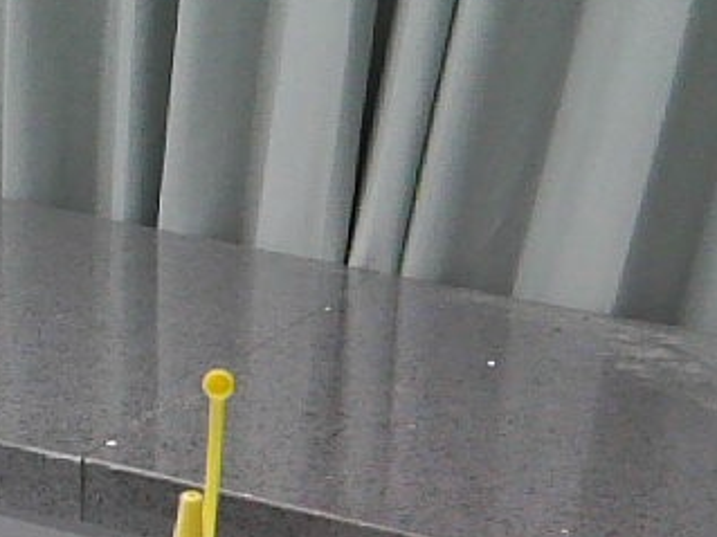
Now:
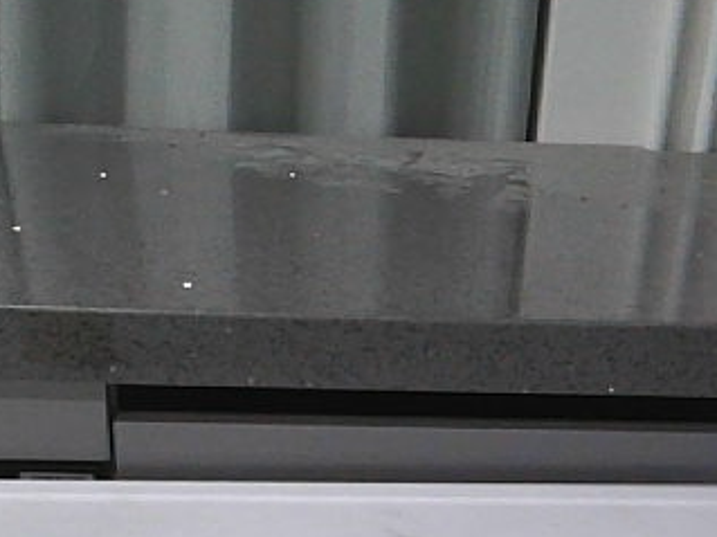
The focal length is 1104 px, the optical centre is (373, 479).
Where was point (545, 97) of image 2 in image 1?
out of view
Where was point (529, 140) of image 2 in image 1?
out of view
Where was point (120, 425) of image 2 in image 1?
out of view
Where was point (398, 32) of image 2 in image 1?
out of view
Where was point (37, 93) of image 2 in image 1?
[439, 254]
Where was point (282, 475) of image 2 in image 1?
out of view
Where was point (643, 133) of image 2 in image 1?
out of view
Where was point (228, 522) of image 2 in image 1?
out of view
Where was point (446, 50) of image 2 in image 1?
out of view
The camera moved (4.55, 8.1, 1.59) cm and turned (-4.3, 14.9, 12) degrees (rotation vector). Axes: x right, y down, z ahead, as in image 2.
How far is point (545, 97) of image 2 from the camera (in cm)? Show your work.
Same point in image 1: out of view, so can't triangulate
Depth ≈ 110.3 cm
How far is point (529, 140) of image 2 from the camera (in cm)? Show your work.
Same point in image 1: out of view, so can't triangulate
Depth ≈ 113.1 cm
